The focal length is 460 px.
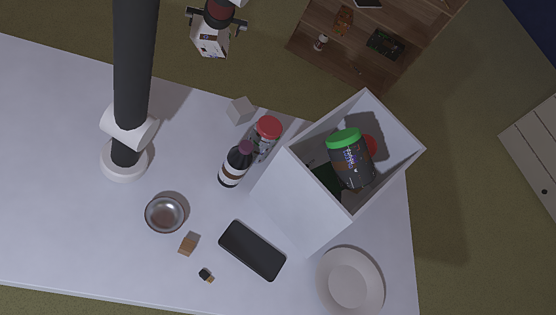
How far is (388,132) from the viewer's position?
3.540 ft

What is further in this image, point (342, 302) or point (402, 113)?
point (402, 113)

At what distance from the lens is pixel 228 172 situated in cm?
100.6

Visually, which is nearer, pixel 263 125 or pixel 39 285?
pixel 39 285

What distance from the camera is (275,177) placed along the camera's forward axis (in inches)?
37.94

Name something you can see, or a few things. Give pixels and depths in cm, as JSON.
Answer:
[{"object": "jar", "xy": [351, 159], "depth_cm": 92.7}, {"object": "phone", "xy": [252, 251], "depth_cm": 99.1}, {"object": "plate", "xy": [349, 283], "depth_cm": 104.0}, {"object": "bottle", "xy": [235, 164], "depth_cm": 97.4}]

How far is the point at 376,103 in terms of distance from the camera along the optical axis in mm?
1060

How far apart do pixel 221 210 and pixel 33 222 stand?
0.374 metres

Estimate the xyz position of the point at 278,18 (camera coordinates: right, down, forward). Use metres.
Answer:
(0.005, -0.769, 2.514)

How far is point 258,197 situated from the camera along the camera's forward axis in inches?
41.24

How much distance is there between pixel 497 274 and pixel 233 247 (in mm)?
1662

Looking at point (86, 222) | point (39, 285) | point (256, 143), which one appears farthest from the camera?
point (256, 143)

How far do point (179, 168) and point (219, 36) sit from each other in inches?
12.31

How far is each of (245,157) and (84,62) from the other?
0.473 meters

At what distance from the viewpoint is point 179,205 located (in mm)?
970

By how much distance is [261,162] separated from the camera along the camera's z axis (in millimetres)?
1117

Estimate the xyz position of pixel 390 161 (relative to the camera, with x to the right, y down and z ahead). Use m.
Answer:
(0.276, 0.010, 1.119)

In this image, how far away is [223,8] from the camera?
84.9 cm
